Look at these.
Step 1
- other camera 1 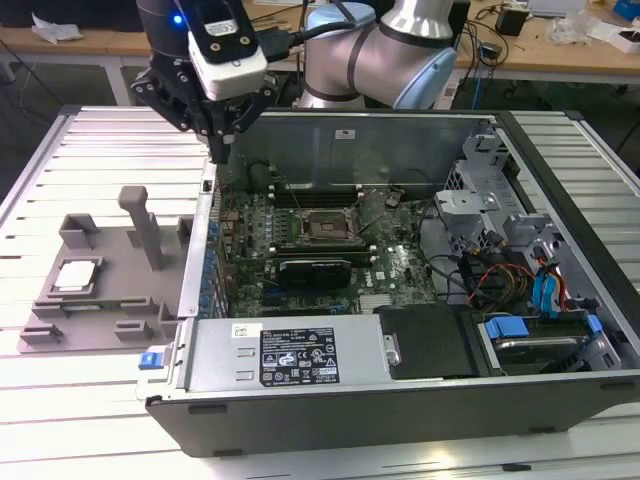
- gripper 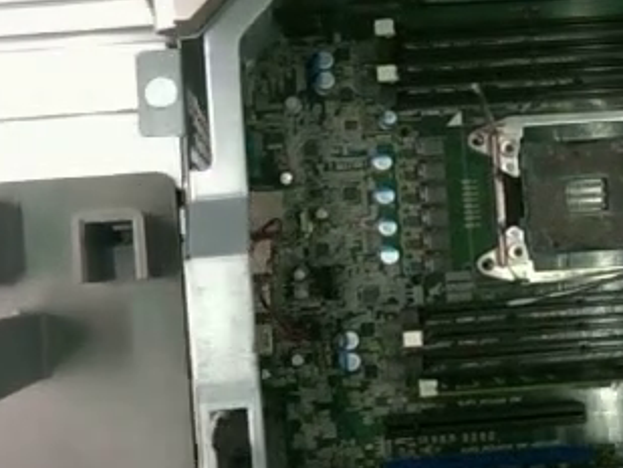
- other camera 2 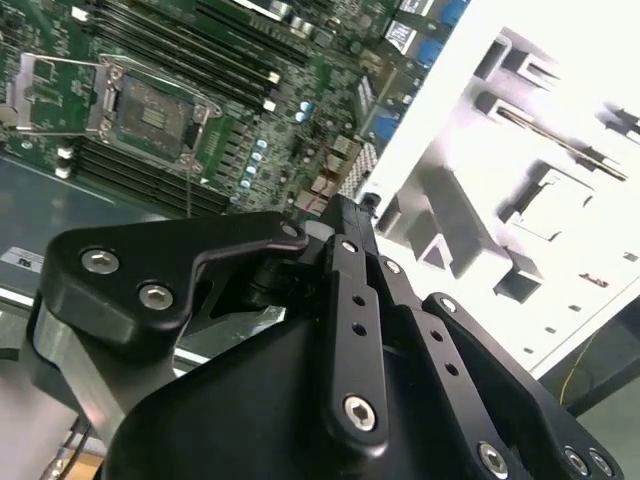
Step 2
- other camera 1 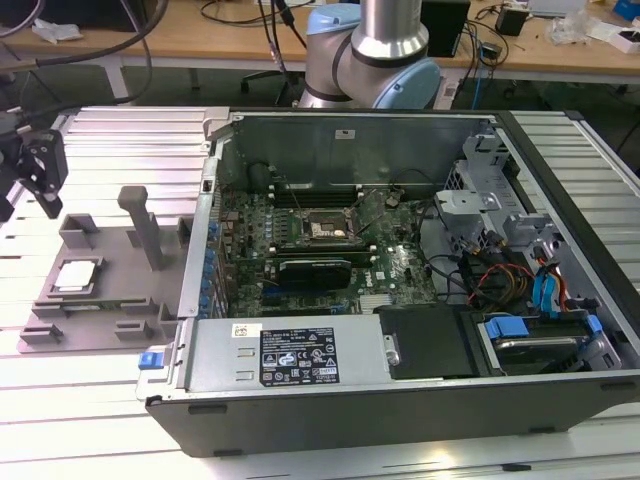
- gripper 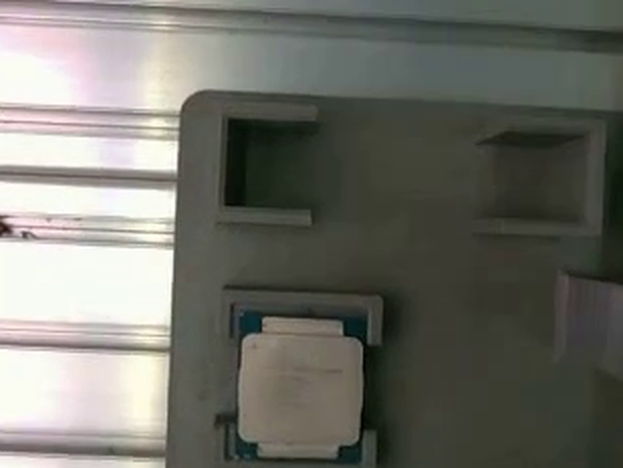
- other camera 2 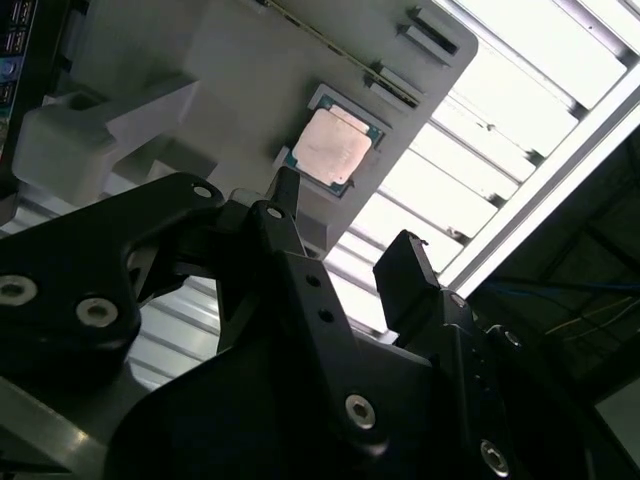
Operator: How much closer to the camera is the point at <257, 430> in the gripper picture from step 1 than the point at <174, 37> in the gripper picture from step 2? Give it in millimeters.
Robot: 86mm
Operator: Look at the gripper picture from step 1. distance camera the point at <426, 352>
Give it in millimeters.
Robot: 354mm
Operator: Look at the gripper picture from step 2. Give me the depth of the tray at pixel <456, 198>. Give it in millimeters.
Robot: 292mm
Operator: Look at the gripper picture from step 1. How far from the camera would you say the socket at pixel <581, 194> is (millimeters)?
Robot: 360mm
